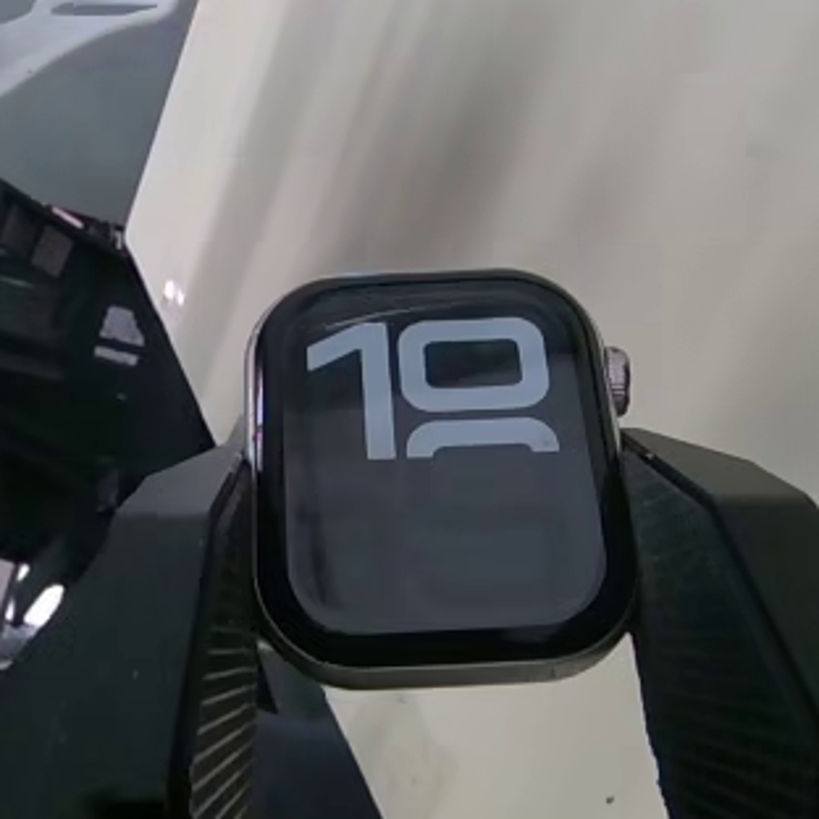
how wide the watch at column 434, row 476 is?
Around 0.034 meters across.
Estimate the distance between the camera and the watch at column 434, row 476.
Roughly 0.095 meters from the viewpoint.
